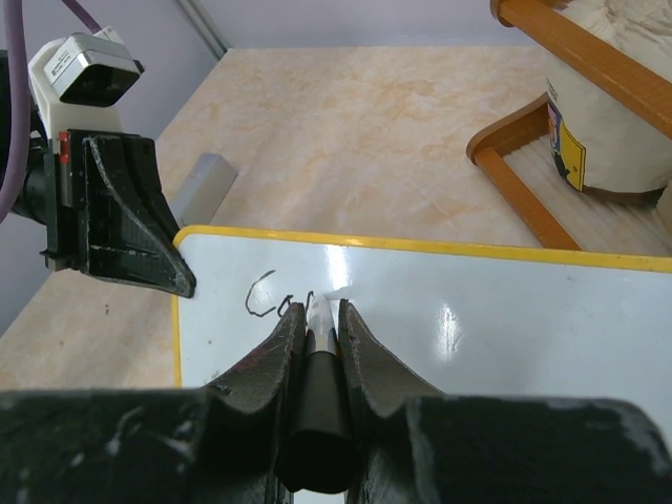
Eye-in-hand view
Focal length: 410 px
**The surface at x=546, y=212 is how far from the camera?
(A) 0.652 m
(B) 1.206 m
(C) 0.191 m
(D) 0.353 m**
D

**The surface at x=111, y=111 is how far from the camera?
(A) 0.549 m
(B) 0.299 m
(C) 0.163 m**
B

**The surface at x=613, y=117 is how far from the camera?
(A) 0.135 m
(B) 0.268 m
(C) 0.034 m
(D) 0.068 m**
B

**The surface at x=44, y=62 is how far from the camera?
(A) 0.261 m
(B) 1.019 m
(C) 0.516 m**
A

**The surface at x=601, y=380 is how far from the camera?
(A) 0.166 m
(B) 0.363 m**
A

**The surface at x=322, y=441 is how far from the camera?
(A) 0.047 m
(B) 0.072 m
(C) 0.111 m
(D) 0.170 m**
B

